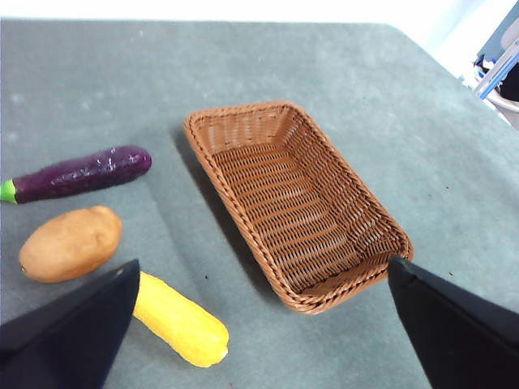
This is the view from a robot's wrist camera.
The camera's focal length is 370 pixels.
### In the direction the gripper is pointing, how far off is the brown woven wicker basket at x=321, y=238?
I'd say 32.5 cm.

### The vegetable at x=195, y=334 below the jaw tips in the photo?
Yes.

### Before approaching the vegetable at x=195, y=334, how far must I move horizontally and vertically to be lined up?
That's 6.2 cm left and 15.9 cm down.

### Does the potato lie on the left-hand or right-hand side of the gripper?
My answer: left.

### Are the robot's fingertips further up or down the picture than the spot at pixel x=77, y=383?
The robot's fingertips are further up in the picture.

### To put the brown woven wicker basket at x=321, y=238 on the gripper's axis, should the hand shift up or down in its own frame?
Move down.

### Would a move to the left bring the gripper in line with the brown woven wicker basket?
no

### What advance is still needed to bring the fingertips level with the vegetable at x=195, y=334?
It's 15.0 cm.

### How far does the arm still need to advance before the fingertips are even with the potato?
17.9 cm along the approach axis.

